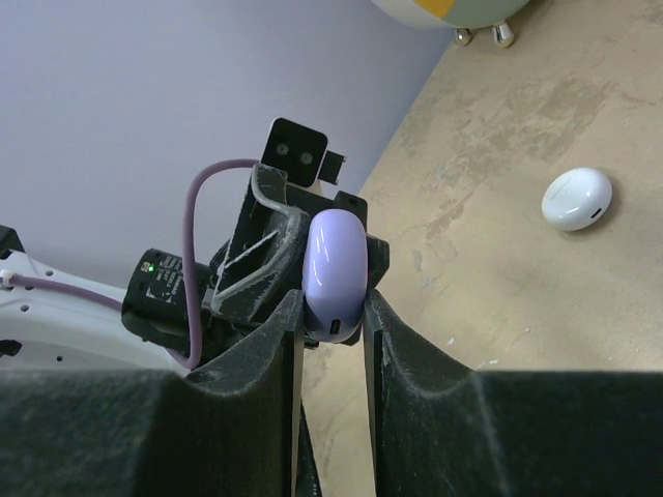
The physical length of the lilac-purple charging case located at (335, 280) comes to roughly 47 millimetres.
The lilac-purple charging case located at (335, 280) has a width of 22 millimetres.
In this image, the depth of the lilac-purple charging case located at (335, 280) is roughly 134 millimetres.
